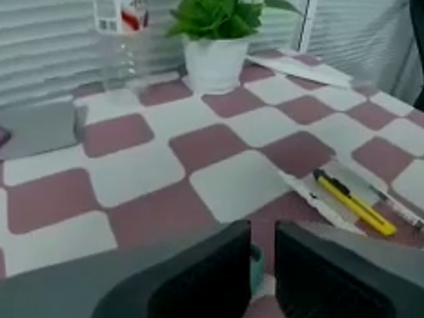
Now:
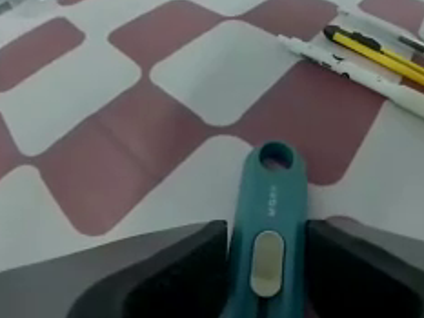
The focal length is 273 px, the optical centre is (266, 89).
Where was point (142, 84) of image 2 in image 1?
[183, 182]
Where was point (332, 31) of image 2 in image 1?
[318, 174]
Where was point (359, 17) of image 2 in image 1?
[345, 165]
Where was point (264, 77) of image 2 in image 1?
[261, 198]
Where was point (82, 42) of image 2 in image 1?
[151, 140]
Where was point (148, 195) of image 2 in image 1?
hidden
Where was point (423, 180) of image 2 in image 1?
hidden
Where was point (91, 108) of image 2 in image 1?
[149, 189]
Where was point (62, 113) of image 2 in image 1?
[130, 186]
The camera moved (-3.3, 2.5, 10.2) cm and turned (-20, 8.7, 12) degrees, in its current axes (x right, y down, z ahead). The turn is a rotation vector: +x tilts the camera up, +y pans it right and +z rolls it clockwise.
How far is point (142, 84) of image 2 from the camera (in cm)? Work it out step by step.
Same point in image 1: (183, 182)
Lens distortion: too large to triangulate
Estimated depth ~ 16.9 cm
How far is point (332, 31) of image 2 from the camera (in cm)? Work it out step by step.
Same point in image 1: (318, 174)
Lens distortion: small
Without the rotation = (318, 174) rotated by (20, -8.7, -12) degrees = (280, 68)
Parallax in x = 280 - 332 = -52 px
Pixels from centre = 280 - 266 = 14 px
Depth = (focal length * move right - pixels from centre * move ahead) / parallax = (273 * (-3.3) - 14 * 10.2) / (-52) = (-900.9 - 142.8) / (-52) = -1043.7 / (-52) = 20.1 cm
